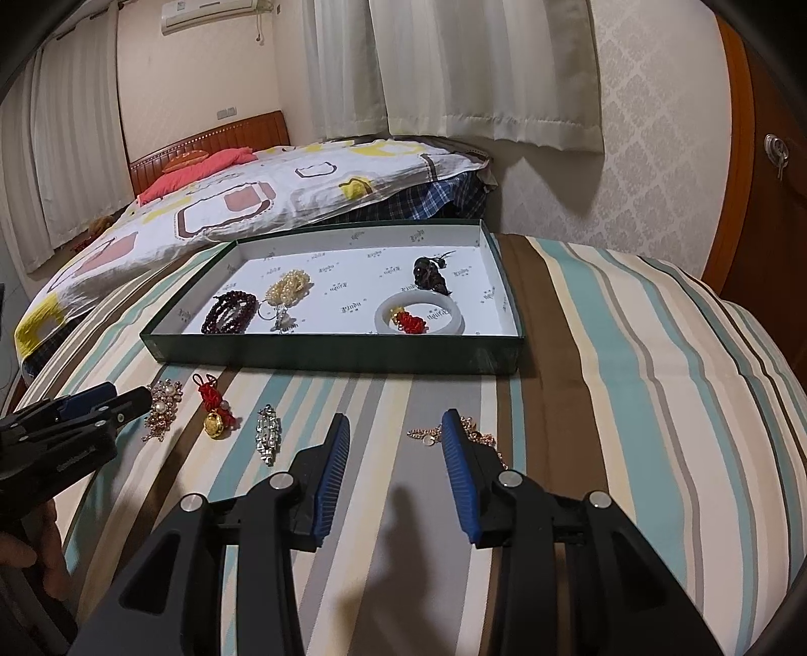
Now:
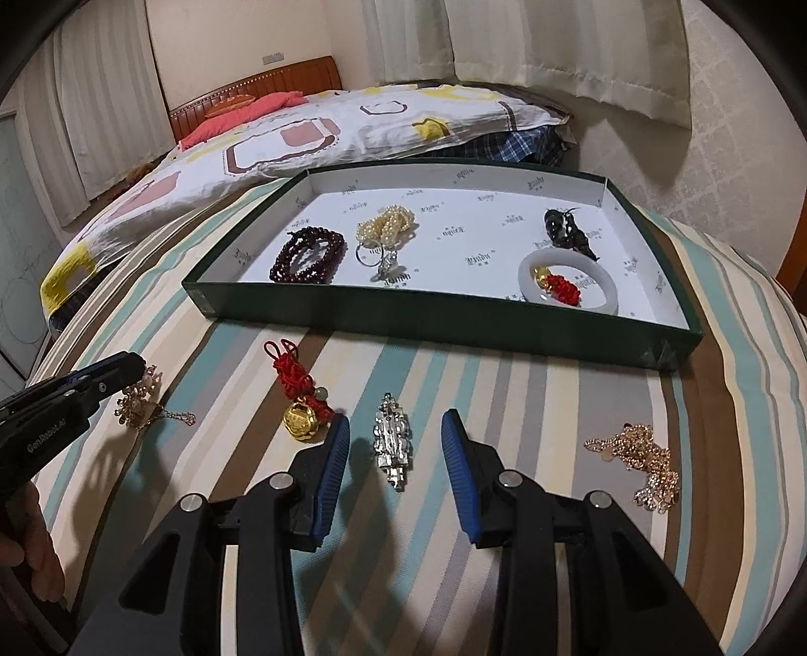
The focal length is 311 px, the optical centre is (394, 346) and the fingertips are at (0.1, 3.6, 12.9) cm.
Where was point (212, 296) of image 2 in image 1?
[161, 345]
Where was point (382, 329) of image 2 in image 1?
[273, 363]
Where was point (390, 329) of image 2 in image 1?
[278, 363]
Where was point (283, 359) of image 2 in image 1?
[205, 385]
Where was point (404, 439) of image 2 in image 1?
[274, 432]
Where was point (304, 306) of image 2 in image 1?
[223, 350]
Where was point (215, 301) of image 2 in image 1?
[164, 348]
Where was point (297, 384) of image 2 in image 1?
[212, 400]
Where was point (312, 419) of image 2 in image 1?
[219, 422]
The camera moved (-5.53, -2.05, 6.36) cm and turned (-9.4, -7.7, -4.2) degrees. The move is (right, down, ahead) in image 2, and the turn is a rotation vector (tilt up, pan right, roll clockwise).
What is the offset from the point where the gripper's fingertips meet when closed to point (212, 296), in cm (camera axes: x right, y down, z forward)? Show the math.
Match in image 1: (161, 345)
Lens distortion: too large to triangulate
Depth ≈ 17.9 cm
Right of the camera ≈ -12.1 cm
Down from the camera ≈ -3.3 cm
Offset = (right, down, depth) - fingertips = (-12.1, -3.3, 17.9) - (0.1, 3.6, 12.9) = (-12.2, -6.9, 5.0) cm
Would closing now pinch that exact spot? no
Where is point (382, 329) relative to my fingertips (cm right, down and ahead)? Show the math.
Match in image 1: (273, 363)
Lens distortion: too large to triangulate
Depth ≈ 16.2 cm
Right of the camera = (x - centre x) × depth / focal length = (382 - 394) × 16.2 / 311 = -0.6 cm
Down from the camera = (y - centre y) × depth / focal length = (329 - 346) × 16.2 / 311 = -0.9 cm
Offset = (right, down, depth) - fingertips = (-0.6, -0.9, 16.2) - (0.1, 3.6, 12.9) = (-0.7, -4.5, 3.3) cm
Would closing now pinch that exact spot? no
